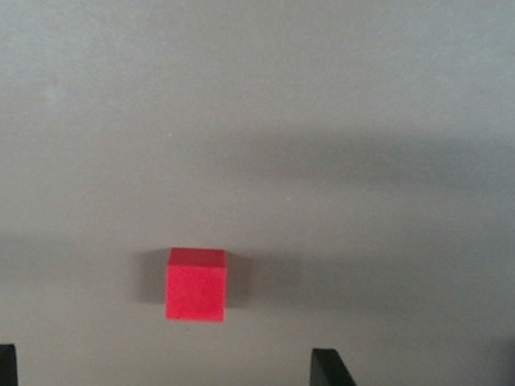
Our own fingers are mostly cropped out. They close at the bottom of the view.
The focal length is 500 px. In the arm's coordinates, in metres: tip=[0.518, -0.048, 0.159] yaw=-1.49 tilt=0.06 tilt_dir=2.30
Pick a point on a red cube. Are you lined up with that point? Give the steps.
Red cube: pixel (196, 272)
Where the gripper would land: (187, 276)
Offset right in the image ~ 0.005 m
Offset up in the image ~ 0.003 m
Image right, in the arm's axes = (cos(yaw), sin(yaw)) = (cos(-1.49), sin(-1.49)) = (0.081, -0.997)
Image up, in the arm's axes = (-sin(yaw), cos(yaw)) = (0.997, 0.081)
Move = offset right * image right + offset up * image up = 0.005 * (0.081, -0.997) + 0.003 * (0.997, 0.081) = (0.003, -0.005) m
Target = tip + move = (0.518, -0.048) + (0.003, -0.005) = (0.521, -0.053) m
Distance to move = sqrt(0.003**2 + (-0.005)**2) = 0.006 m
Lined up (within 0.02 m)? 0.006 < 0.02, so yes
